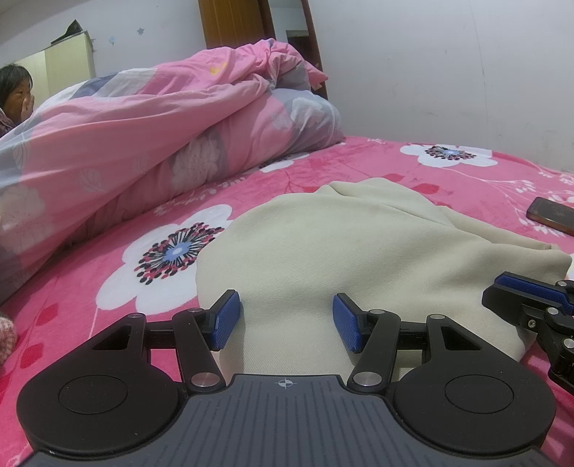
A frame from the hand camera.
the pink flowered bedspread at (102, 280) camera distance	33.6 centimeters.
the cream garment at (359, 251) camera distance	17.2 centimeters.
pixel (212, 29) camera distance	174.4 centimeters.
